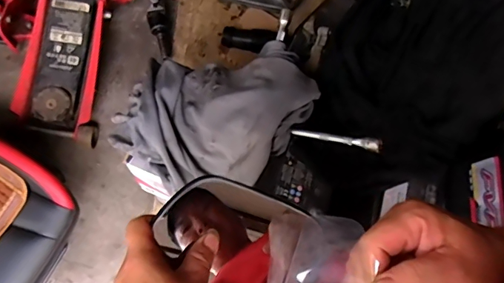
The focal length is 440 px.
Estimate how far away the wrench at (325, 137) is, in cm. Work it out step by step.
Edges: (291, 130), (380, 149)
Real size parallel to the image plane ~ 16.7 cm
Size in the image = sqrt((380 - 291)**2 + (149 - 130)**2) = 91 px
Distance = focal length * real size / size in the image = 440 * 16.7 / 91 = 80.7 cm
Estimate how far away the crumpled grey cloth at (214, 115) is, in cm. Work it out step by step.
Edges: (112, 117), (310, 115)
Real size parallel to the image plane ~ 39.4 cm
Size in the image = sqrt((310 - 112)**2 + (117 - 115)**2) = 198 px
Distance = focal length * real size / size in the image = 440 * 39.4 / 198 = 87.6 cm
